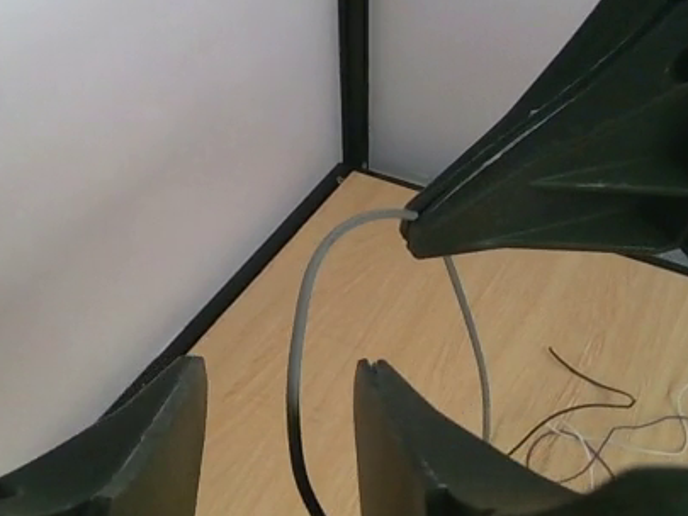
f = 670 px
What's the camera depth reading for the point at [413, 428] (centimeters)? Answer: From the lens, the point at [413, 428] is about 10 cm away.
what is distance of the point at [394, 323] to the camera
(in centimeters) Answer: The depth of the point at [394, 323] is 75 cm.
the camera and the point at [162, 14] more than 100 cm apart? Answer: No.
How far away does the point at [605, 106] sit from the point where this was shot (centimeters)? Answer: In camera coordinates, the point at [605, 106] has a depth of 18 cm.
